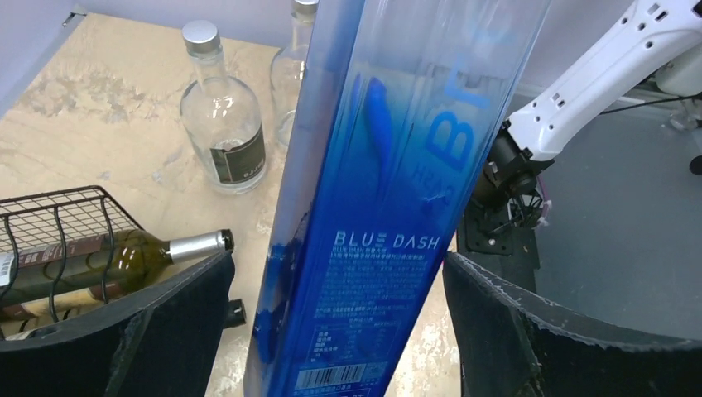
How far ahead along the tool axis is the brown label seen at (x=37, y=255) from the TCP? I need it in inches. Digits only.
Answer: 4.8
How far ahead of the fingertips, along the gripper's axis, is the wine rack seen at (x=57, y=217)? I need it in inches. Digits only.
Answer: 6.2
The wine bottle seen at (x=142, y=254): nearer than 20 in to the end effector's fingertips?
Answer: yes
To center the gripper on the brown label seen at (x=37, y=255), go left or right?
Answer: left
With respect to the gripper, is the wine rack located on the left or on the right?
Answer: left
